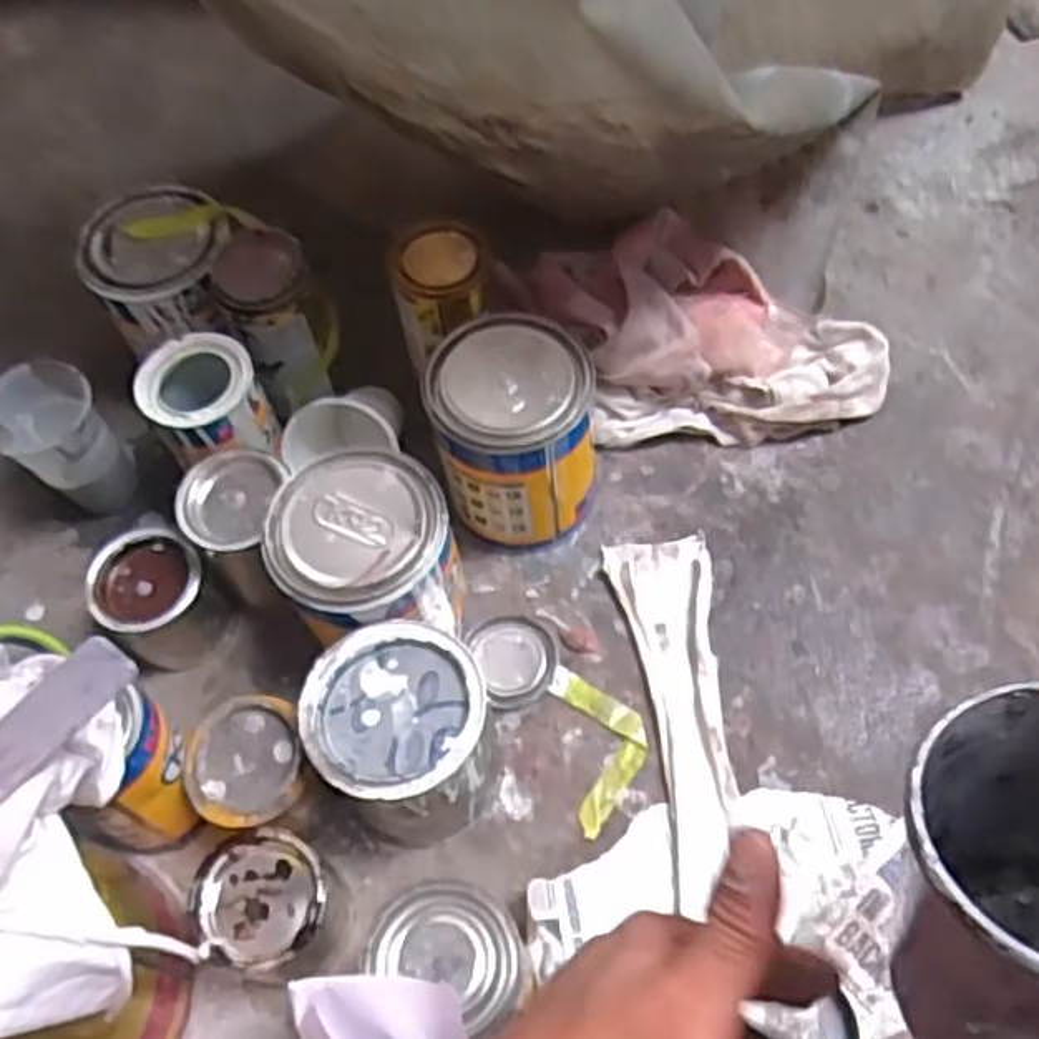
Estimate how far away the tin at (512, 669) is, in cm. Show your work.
Edges: (495, 618), (529, 704)
Physical size ≈ 6.2 cm
Apparent size = √((529 − 495)² + (704 − 618)²) = 92 px
Focal length ≈ 1000 px
Distance from the camera = focal length × physical size ÷ apparent size = 1000 × 6.2 ÷ 92 = 67.4 cm
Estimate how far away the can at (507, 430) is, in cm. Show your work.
Edges: (507, 313), (509, 547)
Physical size ≈ 15.6 cm
Apparent size = √((509 − 507)² + (547 − 313)²) = 234 px
Distance from the camera = focal length × physical size ÷ apparent size = 1000 × 15.6 ÷ 234 = 66.7 cm
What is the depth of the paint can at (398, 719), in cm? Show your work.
Edges: (402, 618), (402, 846)
Physical size ≈ 13.4 cm
Apparent size = 846 − 618 = 228 px
Distance from the camera = focal length × physical size ÷ apparent size = 1000 × 13.4 ÷ 228 = 58.8 cm
